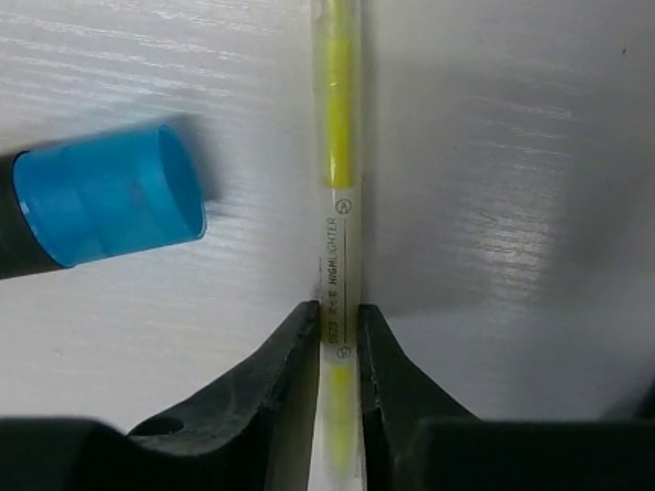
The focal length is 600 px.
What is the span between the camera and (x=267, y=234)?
0.144 meters

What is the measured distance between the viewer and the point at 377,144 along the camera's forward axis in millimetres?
131

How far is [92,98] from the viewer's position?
0.130 m

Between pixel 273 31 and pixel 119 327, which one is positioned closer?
pixel 273 31

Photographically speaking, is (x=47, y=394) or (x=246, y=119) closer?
(x=246, y=119)

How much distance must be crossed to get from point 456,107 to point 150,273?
0.275 feet

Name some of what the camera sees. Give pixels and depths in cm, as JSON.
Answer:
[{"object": "yellow stick", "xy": [338, 109], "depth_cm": 12.7}, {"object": "blue marker", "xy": [58, 208], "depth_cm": 12.6}]

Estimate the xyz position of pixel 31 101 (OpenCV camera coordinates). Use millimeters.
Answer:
(-64, -31, 131)

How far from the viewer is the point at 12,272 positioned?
0.137 metres

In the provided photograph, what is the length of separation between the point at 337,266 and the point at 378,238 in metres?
0.012

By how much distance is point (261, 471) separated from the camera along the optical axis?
7.3 centimetres

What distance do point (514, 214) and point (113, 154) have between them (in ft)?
0.292

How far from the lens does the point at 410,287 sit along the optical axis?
5.88 inches

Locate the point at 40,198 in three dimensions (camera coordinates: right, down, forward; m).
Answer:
(-0.059, -0.010, 0.126)

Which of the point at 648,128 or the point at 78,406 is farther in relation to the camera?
the point at 78,406

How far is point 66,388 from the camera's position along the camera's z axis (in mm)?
171

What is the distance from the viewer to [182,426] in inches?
3.00

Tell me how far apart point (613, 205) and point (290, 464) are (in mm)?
93
